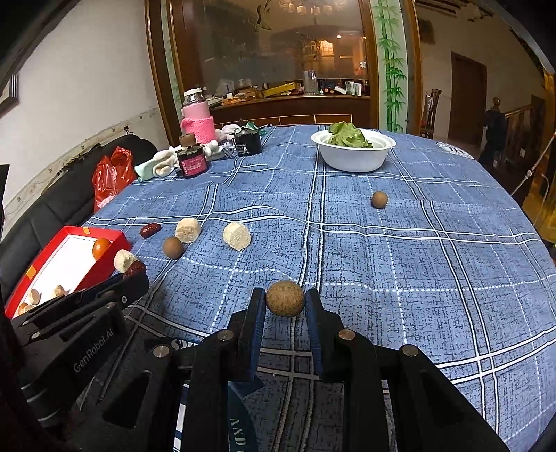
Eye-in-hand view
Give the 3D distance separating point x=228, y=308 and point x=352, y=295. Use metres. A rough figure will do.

They're about 0.10 metres apart.

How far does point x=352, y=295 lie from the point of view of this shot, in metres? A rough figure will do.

0.16 metres from the camera.

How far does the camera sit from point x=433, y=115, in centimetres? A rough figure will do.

It's about 162 centimetres away.

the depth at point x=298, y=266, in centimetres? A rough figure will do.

Roughly 19 centimetres from the viewpoint.

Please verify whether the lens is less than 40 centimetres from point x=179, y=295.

yes

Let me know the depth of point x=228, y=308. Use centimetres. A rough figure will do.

Looks like 17 centimetres.

